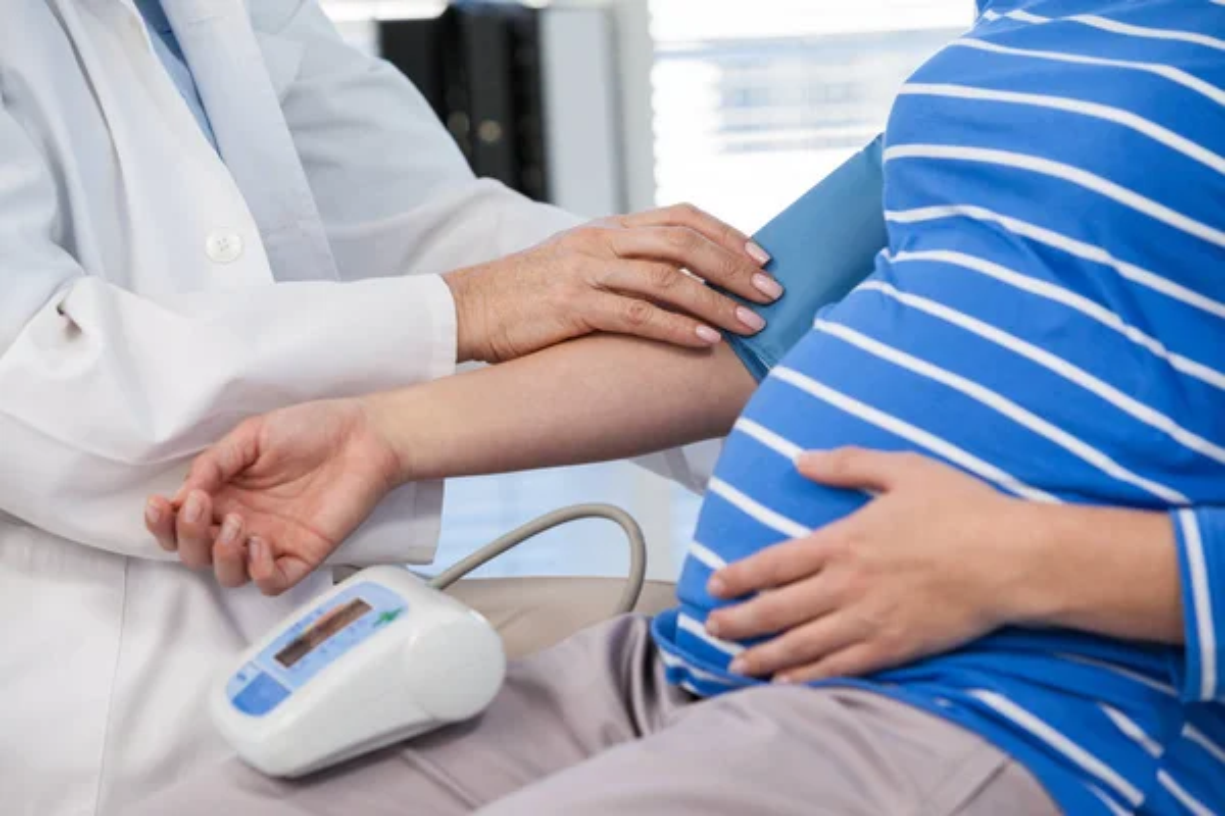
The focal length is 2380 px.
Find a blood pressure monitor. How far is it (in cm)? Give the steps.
Pixel: (358, 674)
Edge pixels: (217, 725), (491, 627)
Size in the image = sqrt((491 - 217)**2 + (725 - 627)**2) = 291 px
True size ~ 14.5 cm
Distance = focal length * true size / size in the image = 2380 * 14.5 / 291 = 118.6 cm
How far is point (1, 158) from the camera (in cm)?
140.3
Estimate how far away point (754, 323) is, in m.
1.391
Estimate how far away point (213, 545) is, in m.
1.362
